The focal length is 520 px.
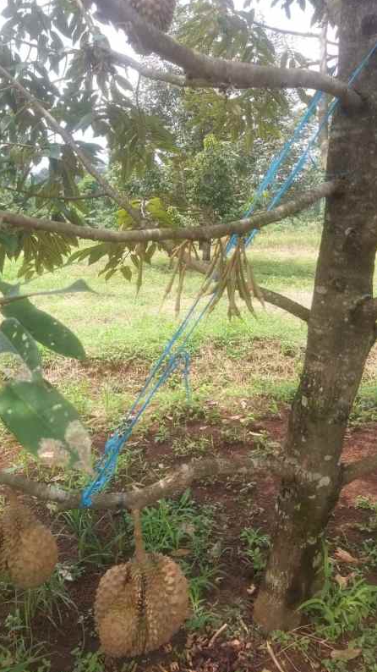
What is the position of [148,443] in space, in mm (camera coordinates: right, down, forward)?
(-211, 563, 2736)

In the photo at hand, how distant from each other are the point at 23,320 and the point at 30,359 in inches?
3.3

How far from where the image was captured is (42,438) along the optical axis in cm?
49

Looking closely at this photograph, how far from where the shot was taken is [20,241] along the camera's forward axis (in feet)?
4.69

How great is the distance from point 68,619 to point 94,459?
0.78 metres

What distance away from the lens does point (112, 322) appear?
16.0ft

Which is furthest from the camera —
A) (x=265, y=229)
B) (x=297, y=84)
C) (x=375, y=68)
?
(x=265, y=229)

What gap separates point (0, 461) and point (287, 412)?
161 cm

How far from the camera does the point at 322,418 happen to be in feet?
4.58

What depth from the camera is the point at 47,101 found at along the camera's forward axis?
61.2 inches

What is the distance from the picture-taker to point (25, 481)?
3.02 ft

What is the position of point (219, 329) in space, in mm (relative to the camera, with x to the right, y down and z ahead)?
(259, -53, 4352)

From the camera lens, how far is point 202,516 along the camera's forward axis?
6.95 ft

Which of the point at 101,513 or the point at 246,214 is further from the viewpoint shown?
the point at 101,513

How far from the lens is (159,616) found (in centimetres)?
113

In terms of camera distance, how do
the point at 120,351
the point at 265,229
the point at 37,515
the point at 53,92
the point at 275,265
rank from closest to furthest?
the point at 53,92 < the point at 37,515 < the point at 120,351 < the point at 275,265 < the point at 265,229

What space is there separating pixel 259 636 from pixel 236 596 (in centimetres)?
18

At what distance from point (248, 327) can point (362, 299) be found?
123 inches

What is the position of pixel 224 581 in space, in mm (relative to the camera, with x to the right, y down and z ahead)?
(128, 871, 1853)

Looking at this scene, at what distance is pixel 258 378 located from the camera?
360 centimetres

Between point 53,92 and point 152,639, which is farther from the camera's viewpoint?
point 53,92

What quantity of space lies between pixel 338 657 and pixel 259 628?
24 cm

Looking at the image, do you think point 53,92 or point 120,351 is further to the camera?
point 120,351
